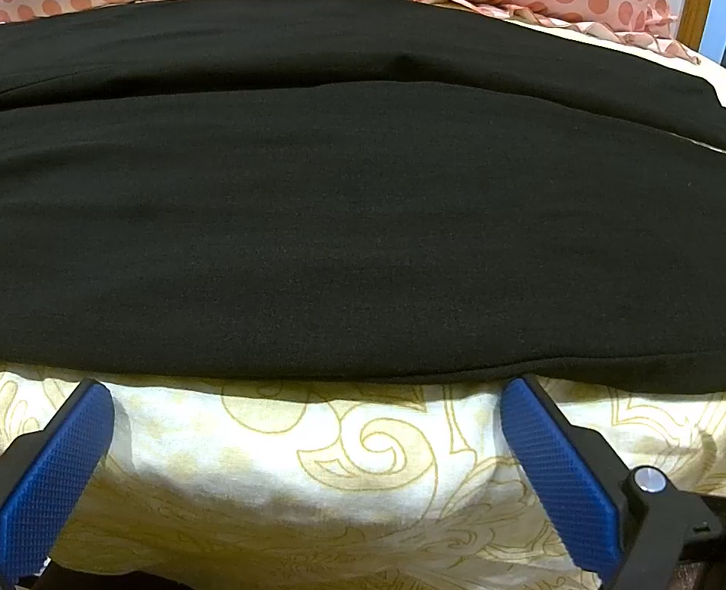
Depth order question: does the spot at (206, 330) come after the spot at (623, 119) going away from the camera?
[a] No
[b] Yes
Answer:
a
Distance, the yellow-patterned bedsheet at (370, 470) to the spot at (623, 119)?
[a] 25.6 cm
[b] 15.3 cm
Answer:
a
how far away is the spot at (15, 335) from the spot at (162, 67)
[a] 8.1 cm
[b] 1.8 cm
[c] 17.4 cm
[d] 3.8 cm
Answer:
c
